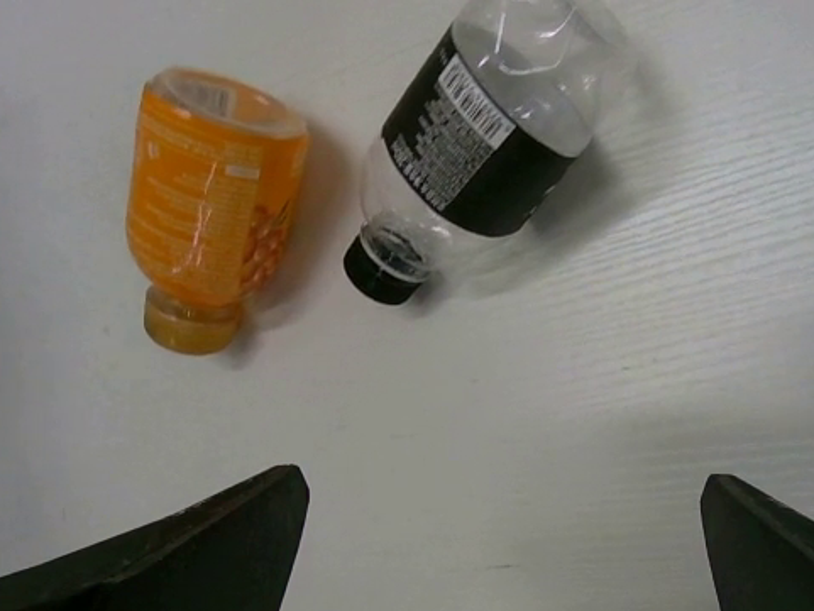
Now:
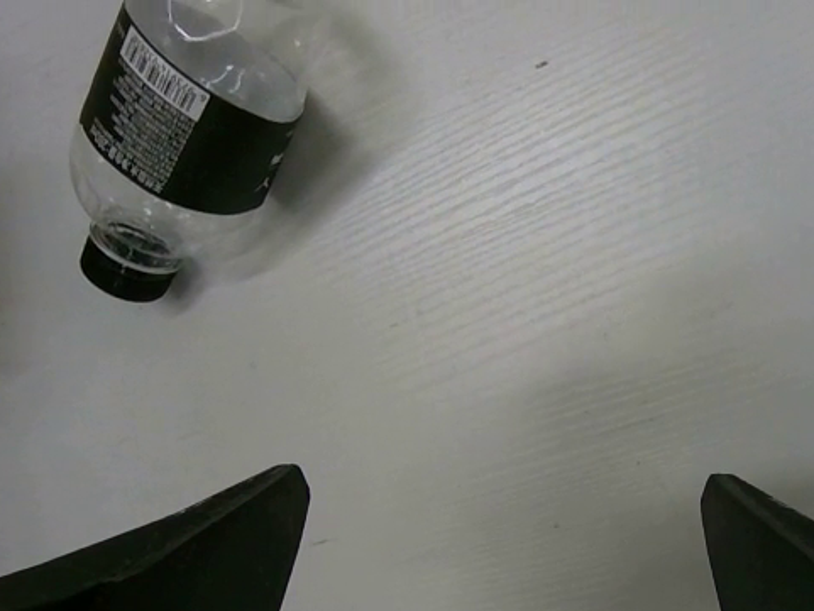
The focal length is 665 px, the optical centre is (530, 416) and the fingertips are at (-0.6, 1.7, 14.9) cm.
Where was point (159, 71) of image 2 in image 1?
[473, 100]
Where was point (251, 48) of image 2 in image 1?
[562, 84]
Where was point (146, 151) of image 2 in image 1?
[440, 171]
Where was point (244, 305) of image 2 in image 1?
[476, 320]
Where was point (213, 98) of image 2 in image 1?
[517, 130]
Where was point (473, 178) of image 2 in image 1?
[741, 233]
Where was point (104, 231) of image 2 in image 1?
[372, 233]
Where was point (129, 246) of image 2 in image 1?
[392, 251]
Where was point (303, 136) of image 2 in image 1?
[575, 169]
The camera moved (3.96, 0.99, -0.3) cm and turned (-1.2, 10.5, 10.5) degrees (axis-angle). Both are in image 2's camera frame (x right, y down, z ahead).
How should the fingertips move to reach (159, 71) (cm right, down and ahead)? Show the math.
Match in image 1: (473, 100)
Lens distortion: small
Without the rotation = (473, 100) rotated by (1.2, -10.5, -10.5) degrees = (284, 97)
Shift in x = 284 − 159 = 125 px
Pixels from centre = 284 − 530 = -246 px
Depth = (focal length × move right − pixels from centre × move ahead) ÷ shift = (665 × 3.96 − (-246) × (-0.3)) ÷ 125 = (2633.4 − 73.8) ÷ 125 = 2559.6 ÷ 125 = 20.5 cm
Right of the camera ≈ -11.6 cm
Down from the camera ≈ -10.8 cm
Offset = (right, down, depth) − fingertips = (-11.6, -10.8, 20.5) − (-0.6, 1.7, 14.9) = (-11.0, -12.5, 5.6) cm
Between the fingers? no
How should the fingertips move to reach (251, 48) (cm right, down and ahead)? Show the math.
Match in image 1: (562, 84)
Lens distortion: small
Without the rotation = (562, 84) rotated by (1.2, -10.5, -10.5) degrees = (375, 72)
Shift in x = 375 − 251 = 124 px
Pixels from centre = 375 − 530 = -155 px
Depth = (focal length × move right − pixels from centre × move ahead) ÷ shift = (665 × 3.96 − (-155) × (-0.3)) ÷ 124 = (2633.4 − 46.5) ÷ 124 = 2586.9 ÷ 124 = 20.9 cm
Right of the camera ≈ -8.8 cm
Down from the camera ≈ -11.8 cm
Offset = (right, down, depth) − fingertips = (-8.8, -11.8, 20.9) − (-0.6, 1.7, 14.9) = (-8.2, -13.5, 6.0) cm
Between the fingers? no
